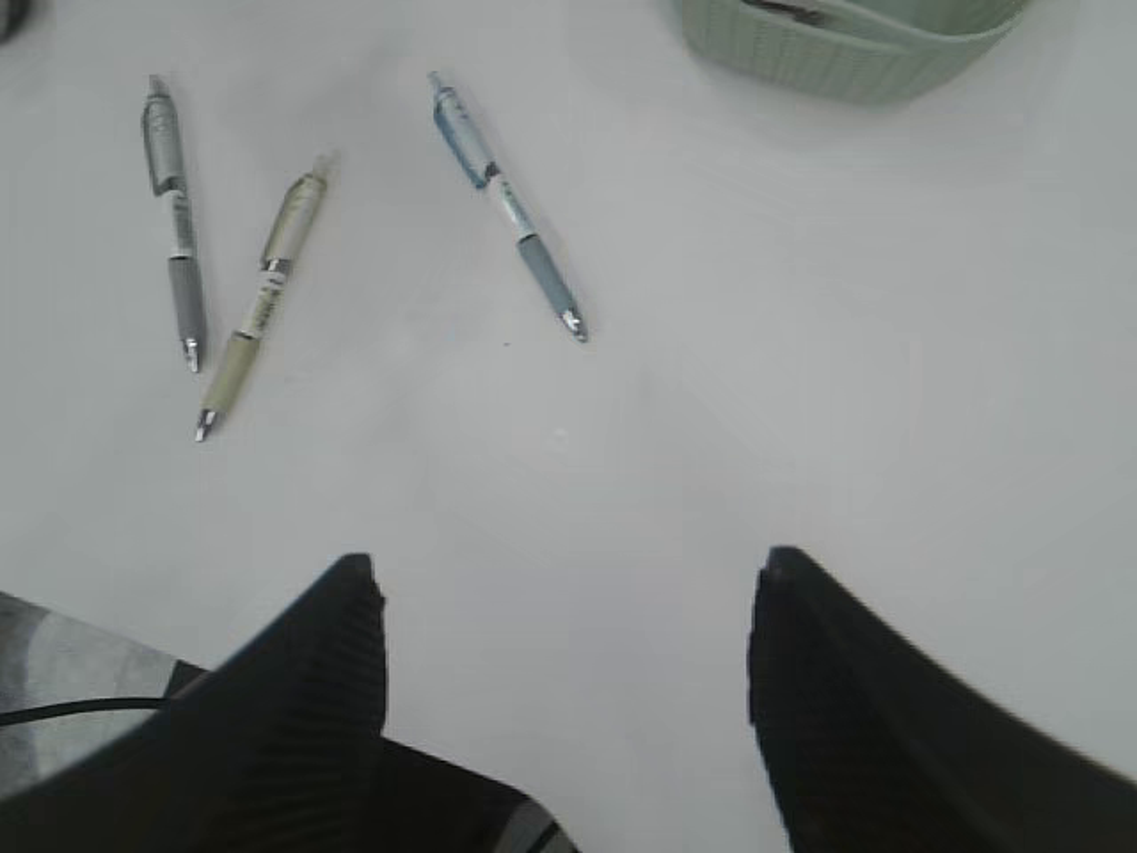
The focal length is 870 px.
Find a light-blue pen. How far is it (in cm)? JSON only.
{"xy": [452, 116], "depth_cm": 42.1}
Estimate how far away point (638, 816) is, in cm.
39.0
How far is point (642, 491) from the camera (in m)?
0.403
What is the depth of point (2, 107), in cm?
44.6
